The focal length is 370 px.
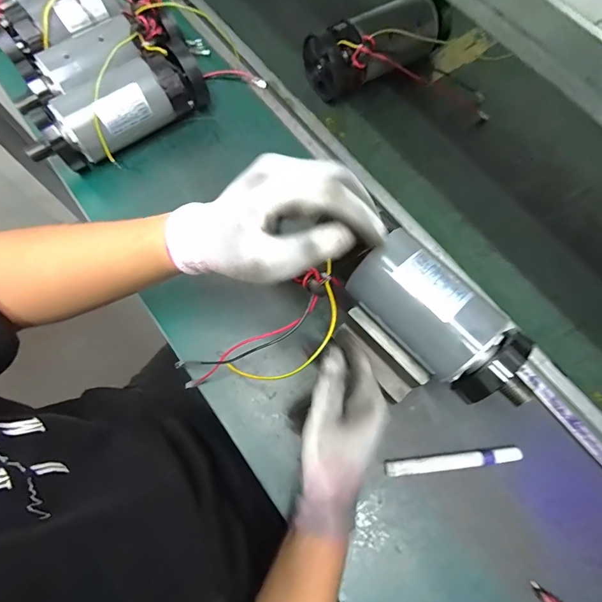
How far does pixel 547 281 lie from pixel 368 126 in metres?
0.35

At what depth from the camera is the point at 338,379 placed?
1.038ft

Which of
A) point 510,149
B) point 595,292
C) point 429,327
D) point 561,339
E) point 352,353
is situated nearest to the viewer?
point 429,327

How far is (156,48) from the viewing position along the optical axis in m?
0.50

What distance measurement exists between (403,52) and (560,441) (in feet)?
1.84

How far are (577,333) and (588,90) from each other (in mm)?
299

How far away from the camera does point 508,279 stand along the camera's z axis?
0.47m

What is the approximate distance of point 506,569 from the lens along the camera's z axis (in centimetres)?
35.6

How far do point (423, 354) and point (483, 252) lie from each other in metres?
0.23

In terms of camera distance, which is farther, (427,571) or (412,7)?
(412,7)

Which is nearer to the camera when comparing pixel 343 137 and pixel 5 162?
pixel 343 137

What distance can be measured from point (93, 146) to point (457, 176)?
0.51m

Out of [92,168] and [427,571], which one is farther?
[92,168]

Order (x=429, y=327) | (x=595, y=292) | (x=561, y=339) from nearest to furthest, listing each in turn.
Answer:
(x=429, y=327)
(x=561, y=339)
(x=595, y=292)

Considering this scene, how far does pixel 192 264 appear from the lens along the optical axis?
294mm

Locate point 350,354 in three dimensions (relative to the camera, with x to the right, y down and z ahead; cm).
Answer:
(4.7, 5.0, 34.1)

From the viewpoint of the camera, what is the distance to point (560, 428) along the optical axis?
1.317ft

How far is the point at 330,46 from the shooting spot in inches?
20.22

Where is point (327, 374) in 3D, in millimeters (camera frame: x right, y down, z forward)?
(23, 64, 317)

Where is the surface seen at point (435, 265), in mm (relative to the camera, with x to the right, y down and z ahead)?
(118, -30, 321)

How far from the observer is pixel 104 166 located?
0.54 metres

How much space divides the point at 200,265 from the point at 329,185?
12.3cm

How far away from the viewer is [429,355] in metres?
0.32
